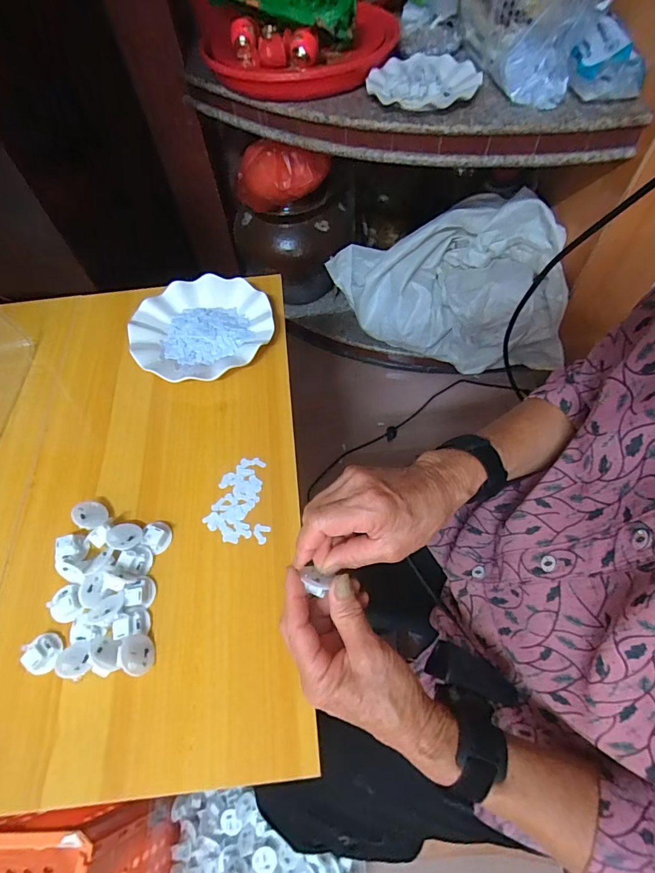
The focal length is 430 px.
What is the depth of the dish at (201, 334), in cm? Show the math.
Endpoints: (127, 328), (275, 328)
True size ≈ 20.0 cm
Size in pixels = 275 − 127 = 148 px
Distance = focal length × true size / size in pixels = 430 × 20.0 / 148 = 58.1 cm
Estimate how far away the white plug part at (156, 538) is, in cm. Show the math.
Endpoints: (157, 521), (157, 555)
True size ≈ 3.5 cm
Size in pixels = 555 − 521 = 34 px
Distance = focal length × true size / size in pixels = 430 × 3.5 / 34 = 44.3 cm
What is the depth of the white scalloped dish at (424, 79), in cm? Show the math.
Endpoints: (365, 82), (482, 82)
True size ≈ 20.1 cm
Size in pixels = 482 − 365 = 117 px
Distance = focal length × true size / size in pixels = 430 × 20.1 / 117 = 73.9 cm
